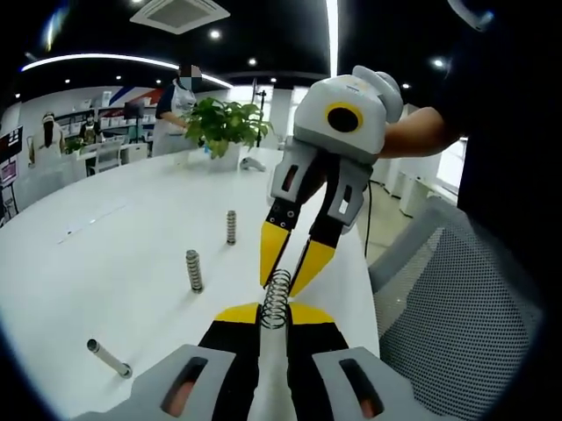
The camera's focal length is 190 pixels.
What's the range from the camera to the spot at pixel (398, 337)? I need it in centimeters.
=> approx. 16.3 centimeters
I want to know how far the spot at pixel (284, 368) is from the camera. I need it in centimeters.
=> approx. 12.8 centimeters
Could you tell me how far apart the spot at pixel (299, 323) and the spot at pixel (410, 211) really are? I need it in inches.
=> approx. 161.2 inches
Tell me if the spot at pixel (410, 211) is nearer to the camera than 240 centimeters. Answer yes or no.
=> no
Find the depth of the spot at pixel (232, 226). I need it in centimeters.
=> approx. 28.9 centimeters
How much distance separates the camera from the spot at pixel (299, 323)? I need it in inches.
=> approx. 3.1 inches
